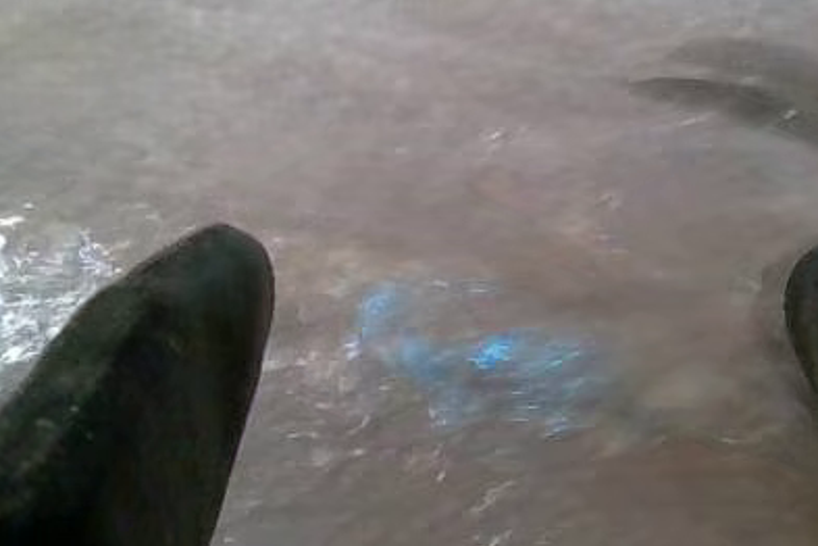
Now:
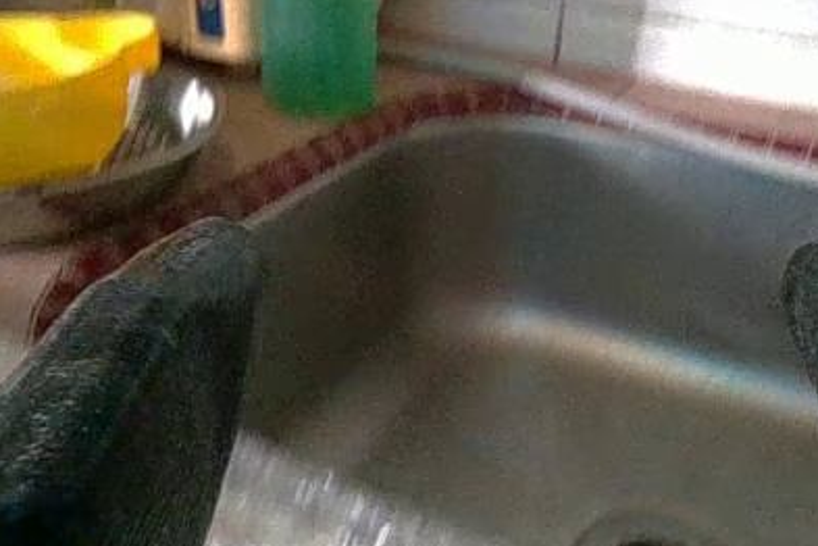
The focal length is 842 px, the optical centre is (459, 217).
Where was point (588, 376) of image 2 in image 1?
hidden
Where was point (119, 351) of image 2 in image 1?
on the gripper
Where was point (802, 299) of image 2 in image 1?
on the gripper
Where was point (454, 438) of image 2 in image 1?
hidden
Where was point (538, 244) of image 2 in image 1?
out of view
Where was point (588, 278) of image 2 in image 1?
out of view
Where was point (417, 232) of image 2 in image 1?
out of view
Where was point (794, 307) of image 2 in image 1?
on the gripper
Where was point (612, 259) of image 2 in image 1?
out of view
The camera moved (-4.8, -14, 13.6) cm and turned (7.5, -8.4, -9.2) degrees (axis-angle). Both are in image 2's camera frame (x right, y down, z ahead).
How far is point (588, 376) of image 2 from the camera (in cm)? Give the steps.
In image 1: hidden, so can't triangulate
Depth: about 50.6 cm
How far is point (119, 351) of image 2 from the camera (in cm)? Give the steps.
In image 1: it moves with the camera, so can't triangulate
Depth: about 6.8 cm
